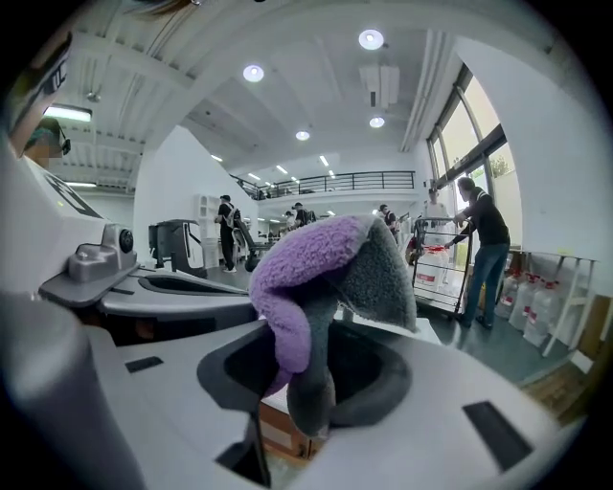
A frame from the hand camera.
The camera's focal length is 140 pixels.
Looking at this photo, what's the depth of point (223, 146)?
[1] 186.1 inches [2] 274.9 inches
1

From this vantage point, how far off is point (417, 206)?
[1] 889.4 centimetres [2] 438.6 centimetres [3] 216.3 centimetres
2

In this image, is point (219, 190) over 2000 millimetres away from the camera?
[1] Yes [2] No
1

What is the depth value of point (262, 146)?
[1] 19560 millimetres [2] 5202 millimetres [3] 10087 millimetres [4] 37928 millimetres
2

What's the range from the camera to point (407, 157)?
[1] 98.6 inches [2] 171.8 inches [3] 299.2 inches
2

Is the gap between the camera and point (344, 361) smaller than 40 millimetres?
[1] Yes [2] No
2

